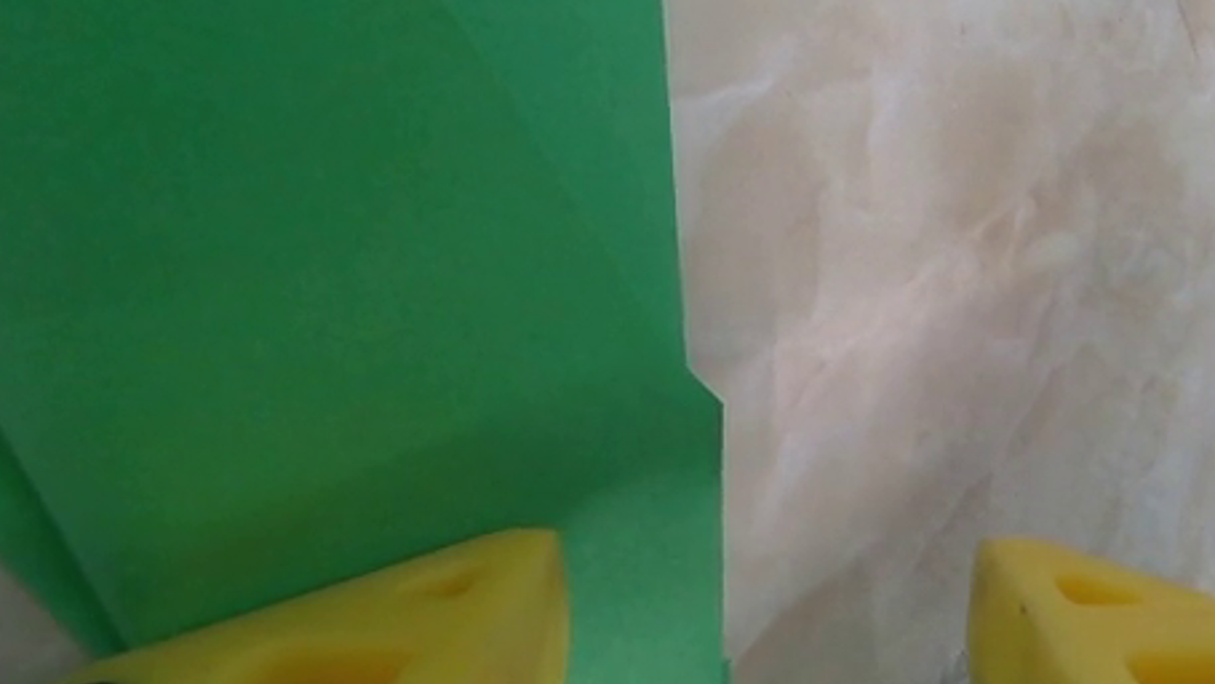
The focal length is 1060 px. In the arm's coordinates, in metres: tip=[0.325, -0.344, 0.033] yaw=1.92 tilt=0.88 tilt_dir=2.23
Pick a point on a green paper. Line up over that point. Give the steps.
Green paper: pixel (292, 324)
Going straight down, the gripper lands at: (696, 548)
Offset right in the picture: about -0.035 m
Offset up in the picture: about 0.031 m
Picture right, in the arm's axes = (cos(yaw), sin(yaw)) = (cos(1.92), sin(1.92)) = (-0.342, 0.940)
Picture up, in the arm's axes = (-sin(yaw), cos(yaw)) = (-0.940, -0.342)
Move = offset right * picture right + offset up * picture up = -0.035 * (-0.342, 0.940) + 0.031 * (-0.940, -0.342) = (-0.017, -0.044) m
Target = tip + move = (0.325, -0.344) + (-0.017, -0.044) = (0.308, -0.388) m
Distance to move = sqrt((-0.017)^2 + (-0.044)^2) = 0.047 m
Lined up already (within 0.02 m)? 0.047 >= 0.02, so no
